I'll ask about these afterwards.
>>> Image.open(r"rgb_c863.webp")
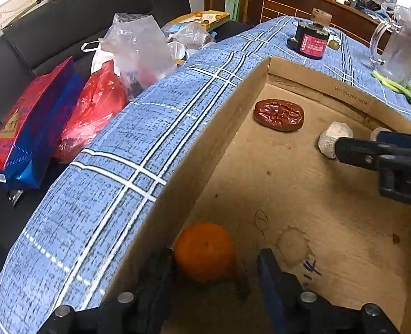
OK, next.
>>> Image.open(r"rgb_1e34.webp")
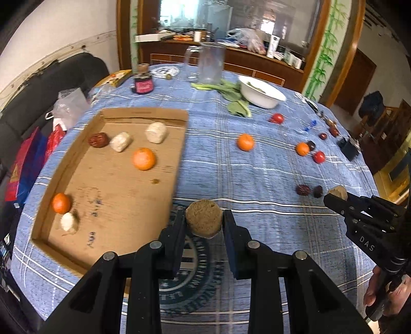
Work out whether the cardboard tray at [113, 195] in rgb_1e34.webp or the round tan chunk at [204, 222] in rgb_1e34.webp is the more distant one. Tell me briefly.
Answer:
The cardboard tray is further.
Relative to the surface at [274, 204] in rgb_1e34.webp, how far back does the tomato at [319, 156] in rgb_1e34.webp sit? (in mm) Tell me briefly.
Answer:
Roughly 62mm.
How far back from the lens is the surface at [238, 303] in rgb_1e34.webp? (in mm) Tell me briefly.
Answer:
That's 136mm.
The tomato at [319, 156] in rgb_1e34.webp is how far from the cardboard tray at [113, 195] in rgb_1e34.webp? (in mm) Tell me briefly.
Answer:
About 408mm.
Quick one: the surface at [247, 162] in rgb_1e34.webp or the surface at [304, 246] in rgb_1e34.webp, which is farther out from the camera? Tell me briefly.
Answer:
the surface at [247, 162] in rgb_1e34.webp
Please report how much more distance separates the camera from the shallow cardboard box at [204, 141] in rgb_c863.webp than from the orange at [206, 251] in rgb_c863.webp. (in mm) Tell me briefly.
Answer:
The shallow cardboard box at [204, 141] in rgb_c863.webp is 39mm farther back.
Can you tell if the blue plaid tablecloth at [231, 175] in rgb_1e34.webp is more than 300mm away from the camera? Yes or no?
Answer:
no
